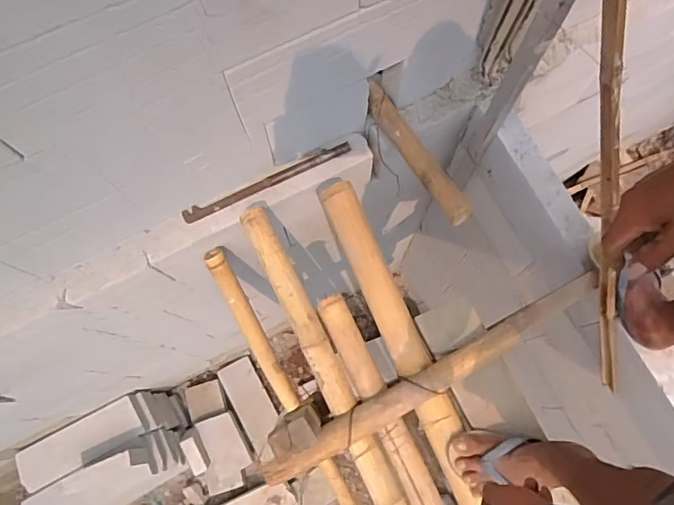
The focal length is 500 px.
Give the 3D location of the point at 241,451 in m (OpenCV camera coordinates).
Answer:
(-0.510, 1.065, 2.648)

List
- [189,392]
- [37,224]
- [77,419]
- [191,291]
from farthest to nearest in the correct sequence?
[189,392] → [77,419] → [191,291] → [37,224]

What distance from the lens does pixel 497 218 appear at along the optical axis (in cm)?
141.7

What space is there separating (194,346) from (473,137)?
1.395 m

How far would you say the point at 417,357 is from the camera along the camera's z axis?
0.972m

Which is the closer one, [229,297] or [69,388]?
[229,297]

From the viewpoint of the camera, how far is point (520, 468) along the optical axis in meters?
0.855

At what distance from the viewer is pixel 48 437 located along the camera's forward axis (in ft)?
6.815

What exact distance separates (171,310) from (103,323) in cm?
22.3

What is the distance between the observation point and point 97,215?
0.984 m

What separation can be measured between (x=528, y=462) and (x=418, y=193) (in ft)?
3.553

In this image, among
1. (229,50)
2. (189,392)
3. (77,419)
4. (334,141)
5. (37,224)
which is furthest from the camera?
(189,392)

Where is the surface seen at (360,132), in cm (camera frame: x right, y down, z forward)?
(5.7, -29.6, 122.6)

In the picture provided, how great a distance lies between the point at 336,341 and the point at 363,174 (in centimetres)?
51.4

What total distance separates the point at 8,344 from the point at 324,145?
0.865 m

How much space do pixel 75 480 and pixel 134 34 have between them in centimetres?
208.7

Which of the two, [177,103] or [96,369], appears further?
[96,369]

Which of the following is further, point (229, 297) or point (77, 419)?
point (77, 419)

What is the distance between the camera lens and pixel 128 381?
206.5 cm

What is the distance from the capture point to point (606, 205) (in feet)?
2.966

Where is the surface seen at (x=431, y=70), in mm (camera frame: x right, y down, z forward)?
(226, -435, 1189)

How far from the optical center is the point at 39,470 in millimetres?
2076

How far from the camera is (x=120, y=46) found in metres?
0.663
